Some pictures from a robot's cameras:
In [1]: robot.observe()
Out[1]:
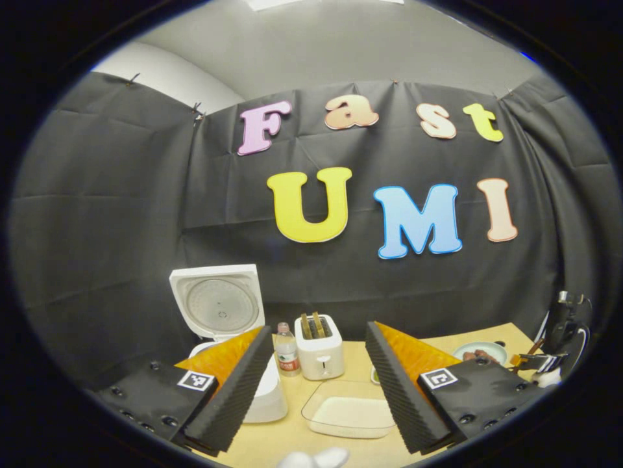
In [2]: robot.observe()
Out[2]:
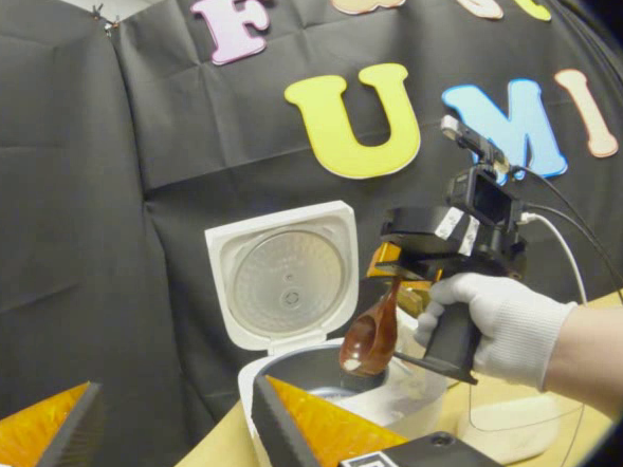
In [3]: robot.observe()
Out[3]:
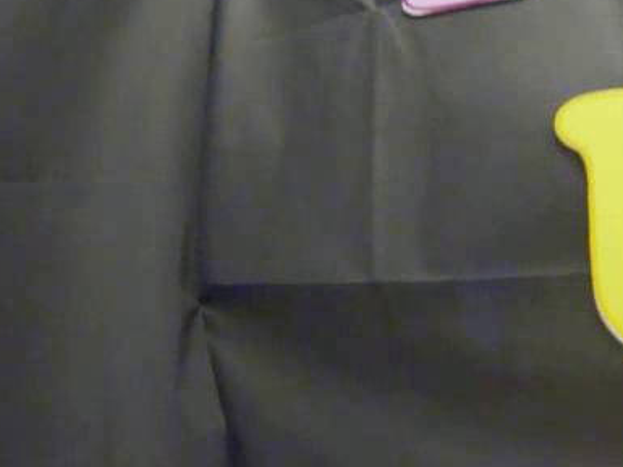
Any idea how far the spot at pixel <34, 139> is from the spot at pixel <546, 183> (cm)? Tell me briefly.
roughly 63.9 centimetres

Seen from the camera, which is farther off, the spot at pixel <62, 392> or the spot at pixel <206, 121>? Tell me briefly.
The spot at pixel <206, 121>.

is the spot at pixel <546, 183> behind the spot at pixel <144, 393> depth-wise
No

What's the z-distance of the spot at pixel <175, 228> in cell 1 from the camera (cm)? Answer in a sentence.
It's about 91.9 centimetres away.

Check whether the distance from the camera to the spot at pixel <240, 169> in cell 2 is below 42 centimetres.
No

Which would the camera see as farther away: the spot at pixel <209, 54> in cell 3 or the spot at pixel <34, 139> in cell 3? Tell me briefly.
The spot at pixel <209, 54> in cell 3, I'd say.

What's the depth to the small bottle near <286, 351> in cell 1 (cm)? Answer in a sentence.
The camera is 52.2 centimetres from the small bottle near <286, 351> in cell 1.

